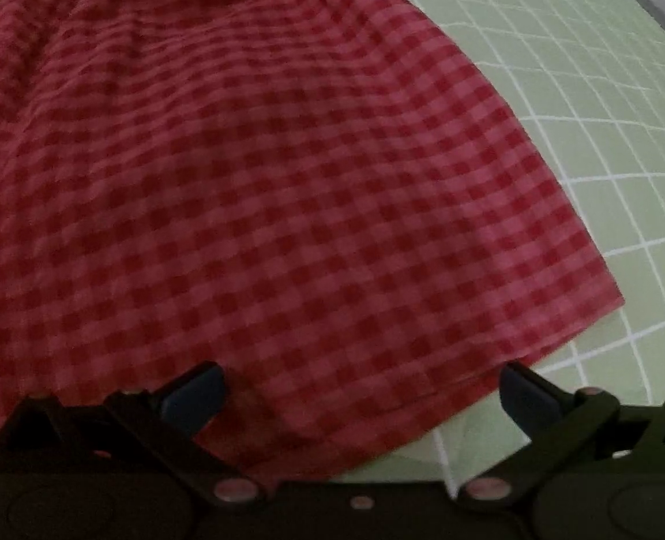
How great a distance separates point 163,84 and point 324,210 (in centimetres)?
10.7

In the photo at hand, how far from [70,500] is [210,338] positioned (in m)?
0.100

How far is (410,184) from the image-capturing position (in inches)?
7.18

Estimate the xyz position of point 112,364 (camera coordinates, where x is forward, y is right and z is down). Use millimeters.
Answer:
(137, -80, 34)

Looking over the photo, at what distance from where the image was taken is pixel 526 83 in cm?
22.5

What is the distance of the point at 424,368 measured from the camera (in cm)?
14.9

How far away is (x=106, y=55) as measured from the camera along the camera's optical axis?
186 mm

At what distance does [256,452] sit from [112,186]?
120 millimetres

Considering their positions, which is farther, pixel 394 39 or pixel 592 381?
pixel 394 39

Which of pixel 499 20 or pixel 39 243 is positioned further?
pixel 499 20

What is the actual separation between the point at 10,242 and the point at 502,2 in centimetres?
35.8

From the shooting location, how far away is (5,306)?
0.135m

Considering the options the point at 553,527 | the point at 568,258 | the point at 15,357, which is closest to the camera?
the point at 553,527

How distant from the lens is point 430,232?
0.573 ft

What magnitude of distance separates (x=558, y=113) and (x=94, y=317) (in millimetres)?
262

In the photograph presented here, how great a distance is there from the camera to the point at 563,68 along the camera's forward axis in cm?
24.0

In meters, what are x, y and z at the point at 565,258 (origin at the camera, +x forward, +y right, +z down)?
(0.170, 0.104, -0.004)

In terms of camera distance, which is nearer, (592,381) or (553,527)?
(553,527)

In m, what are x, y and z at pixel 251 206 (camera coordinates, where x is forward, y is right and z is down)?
(0.168, -0.033, -0.025)

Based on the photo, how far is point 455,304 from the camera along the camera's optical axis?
162mm

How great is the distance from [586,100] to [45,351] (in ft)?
1.070

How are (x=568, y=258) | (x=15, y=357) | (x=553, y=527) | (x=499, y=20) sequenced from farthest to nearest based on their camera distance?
1. (x=499, y=20)
2. (x=568, y=258)
3. (x=15, y=357)
4. (x=553, y=527)

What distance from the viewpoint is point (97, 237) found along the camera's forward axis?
0.153m
